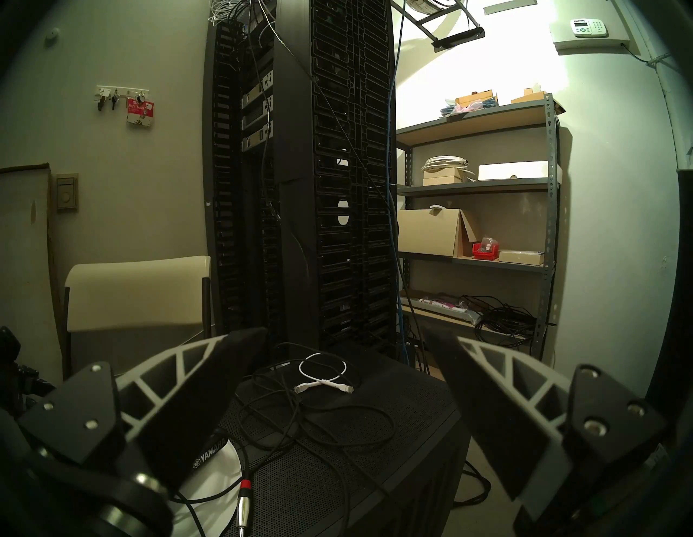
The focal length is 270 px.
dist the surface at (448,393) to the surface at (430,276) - 4.7 feet
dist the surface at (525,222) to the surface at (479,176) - 1.3 feet
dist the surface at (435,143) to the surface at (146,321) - 5.8 feet
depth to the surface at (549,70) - 3.6 feet
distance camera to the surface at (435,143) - 5.4 feet
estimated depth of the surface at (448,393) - 1.4 feet
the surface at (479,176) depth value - 4.1 feet
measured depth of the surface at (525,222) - 4.4 feet
